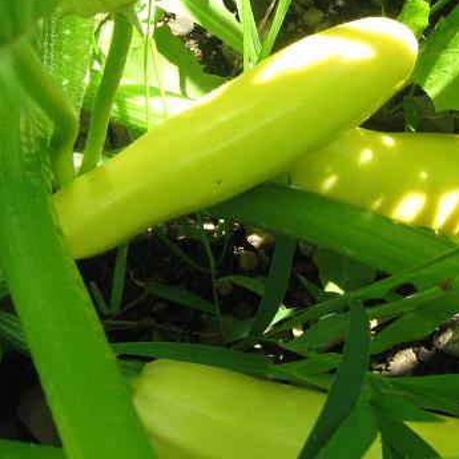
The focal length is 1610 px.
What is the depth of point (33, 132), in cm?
62.8
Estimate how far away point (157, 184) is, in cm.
66.6
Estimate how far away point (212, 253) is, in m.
0.789
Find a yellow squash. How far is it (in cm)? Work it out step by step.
Pixel: (240, 132)
Endpoints: (61, 230), (413, 36)
Span in the image = √((413 − 61)² + (230 − 36)²) = 402 px
True span ≈ 16.7 cm
Distance from the camera = focal length × true span / span in the image = 1610 × 16.7 / 402 = 66.9 cm
